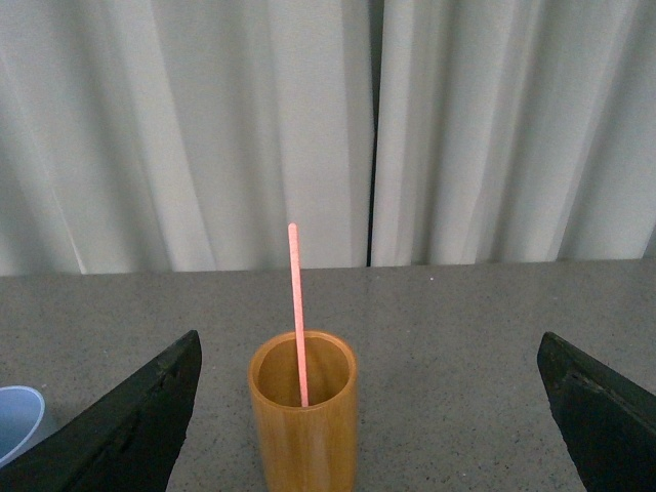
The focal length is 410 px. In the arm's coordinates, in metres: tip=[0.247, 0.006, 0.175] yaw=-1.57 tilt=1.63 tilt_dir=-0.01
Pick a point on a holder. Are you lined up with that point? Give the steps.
Holder: pixel (304, 451)
Going straight down, the gripper lands: below the image
Gap right in the image ≈ -0.030 m
Gap up in the image ≈ 0.111 m
Image right, in the arm's axes = (cos(yaw), sin(yaw)) = (cos(-1.57), sin(-1.57)) = (0.001, -1.000)
Image up, in the arm's axes = (-sin(yaw), cos(yaw)) = (1.000, 0.001)
Move = gap right × image right + gap up × image up = -0.030 × (0.001, -1.000) + 0.111 × (1.000, 0.001) = (0.111, 0.030) m
Target = tip + move = (0.247, 0.006) + (0.111, 0.030) = (0.358, 0.036) m
Distance to move = √(0.111² + 0.030²) = 0.115 m
Lined up (within 0.02 m)? 0.115 ≥ 0.02, so no
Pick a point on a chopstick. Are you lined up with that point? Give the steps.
Chopstick: pixel (298, 309)
Going straight down, the gripper lands: below the image
Gap right in the image ≈ -0.035 m
Gap up in the image ≈ 0.193 m
Image right, in the arm's axes = (cos(yaw), sin(yaw)) = (cos(-1.57), sin(-1.57)) = (0.001, -1.000)
Image up, in the arm's axes = (-sin(yaw), cos(yaw)) = (1.000, 0.001)
Move = gap right × image right + gap up × image up = -0.035 × (0.001, -1.000) + 0.193 × (1.000, 0.001) = (0.193, 0.035) m
Target = tip + move = (0.247, 0.006) + (0.193, 0.035) = (0.440, 0.041) m
Distance to move = √(0.193² + 0.035²) = 0.196 m
Lined up (within 0.02 m)? 0.196 ≥ 0.02, so no
